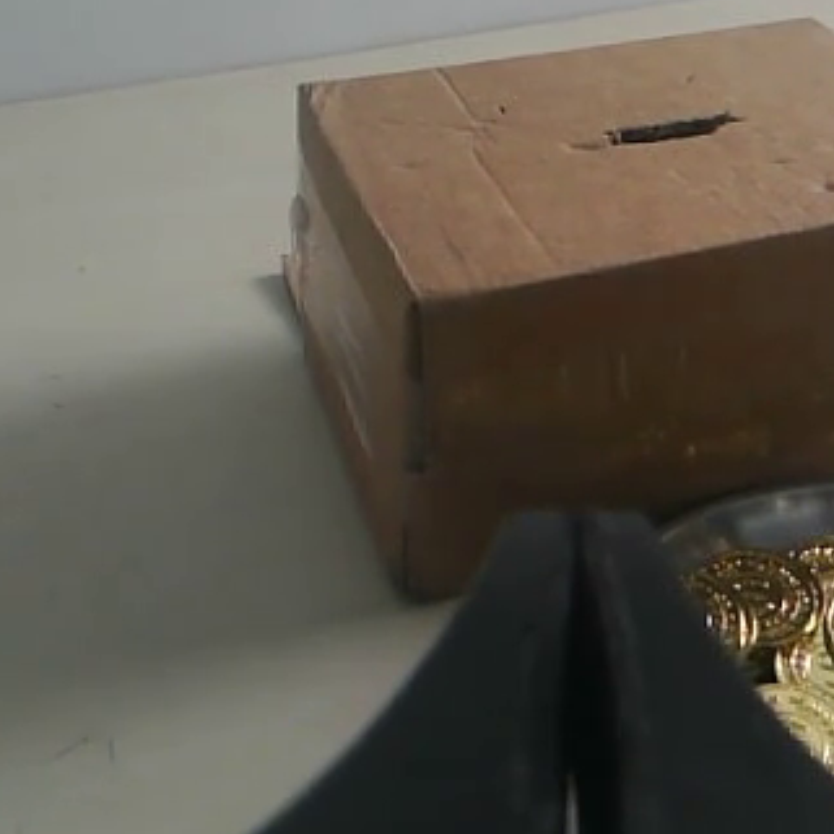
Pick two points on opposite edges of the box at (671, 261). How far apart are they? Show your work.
Actual size ≈ 15.8 cm
Edge pixels: (616, 44), (730, 492)
Size in the image = √((730 − 616)² + (492 − 44)²) = 462 px
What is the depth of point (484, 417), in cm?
33.4
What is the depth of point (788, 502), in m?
0.388
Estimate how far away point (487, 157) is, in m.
0.374
